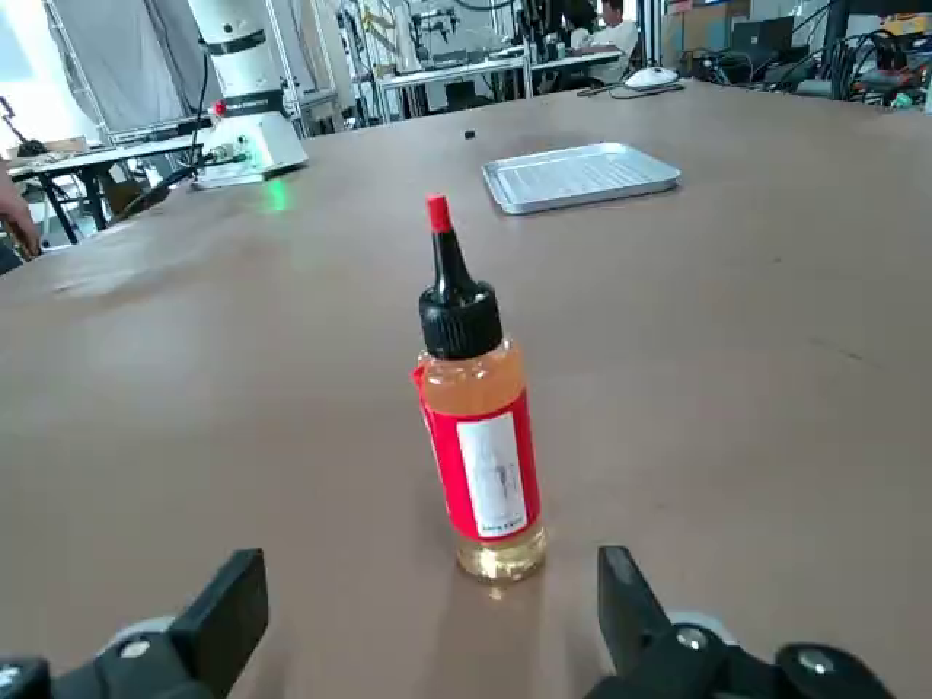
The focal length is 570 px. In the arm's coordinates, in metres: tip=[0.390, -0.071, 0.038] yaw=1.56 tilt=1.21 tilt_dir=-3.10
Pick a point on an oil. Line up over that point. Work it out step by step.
Oil: pixel (481, 444)
Where the gripper would land: (461, 645)
Error right in the picture ≈ 0.015 m
Error up in the picture ≈ 0.020 m
Picture right, in the arm's axes = (cos(yaw), sin(yaw)) = (cos(1.56), sin(1.56)) = (0.011, 1.000)
Picture up, in the arm's axes = (-sin(yaw), cos(yaw)) = (-1.000, 0.011)
Move = error right · picture right + error up · picture up = 0.015 · (0.011, 1.000) + 0.020 · (-1.000, 0.011) = (-0.020, 0.015) m
New position = tip + move = (0.390, -0.071) + (-0.020, 0.015) = (0.370, -0.056) m
Length of the move = √((-0.020)² + 0.015²) = 0.025 m
Lined up already (within 0.02 m)? 0.025 ≥ 0.02, so no
